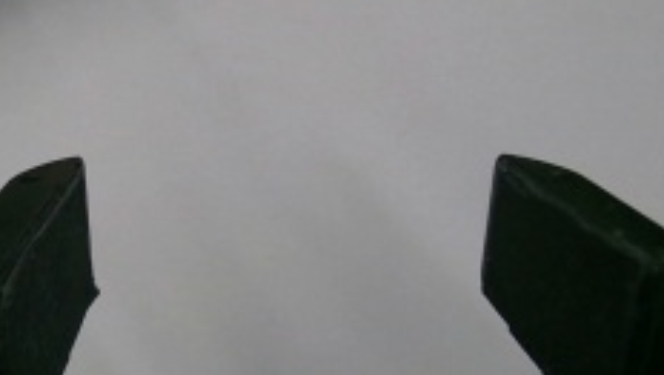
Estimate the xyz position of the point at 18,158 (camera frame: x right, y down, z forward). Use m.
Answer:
(-0.129, -0.011, 0.238)

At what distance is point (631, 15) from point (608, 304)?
310 mm

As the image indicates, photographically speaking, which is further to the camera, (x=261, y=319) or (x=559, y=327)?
(x=261, y=319)

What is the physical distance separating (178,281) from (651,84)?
0.800 ft

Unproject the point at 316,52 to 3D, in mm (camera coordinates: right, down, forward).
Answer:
(-8, -64, 294)

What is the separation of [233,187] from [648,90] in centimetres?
20.7

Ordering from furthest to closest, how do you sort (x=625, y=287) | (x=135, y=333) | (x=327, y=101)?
1. (x=327, y=101)
2. (x=135, y=333)
3. (x=625, y=287)

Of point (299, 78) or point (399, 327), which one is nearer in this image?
point (399, 327)

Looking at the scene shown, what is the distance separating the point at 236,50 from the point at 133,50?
4.8cm

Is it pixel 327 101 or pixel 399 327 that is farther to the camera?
pixel 327 101

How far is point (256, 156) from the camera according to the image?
10.26 inches

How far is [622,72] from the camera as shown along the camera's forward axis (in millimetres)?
324

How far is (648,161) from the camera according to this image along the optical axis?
0.982 ft

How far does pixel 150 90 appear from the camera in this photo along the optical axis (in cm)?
26.7

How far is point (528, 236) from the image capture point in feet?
0.303

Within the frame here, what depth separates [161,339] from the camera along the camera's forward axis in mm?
217

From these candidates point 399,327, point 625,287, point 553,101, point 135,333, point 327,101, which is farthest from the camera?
point 553,101

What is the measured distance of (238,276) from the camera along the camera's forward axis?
23.4 cm

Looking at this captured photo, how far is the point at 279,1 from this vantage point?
12.02 inches

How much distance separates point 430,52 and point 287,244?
0.125 metres

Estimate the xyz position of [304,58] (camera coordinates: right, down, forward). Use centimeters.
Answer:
(-1.4, -6.1, 29.1)

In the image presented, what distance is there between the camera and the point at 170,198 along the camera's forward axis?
24.4 centimetres
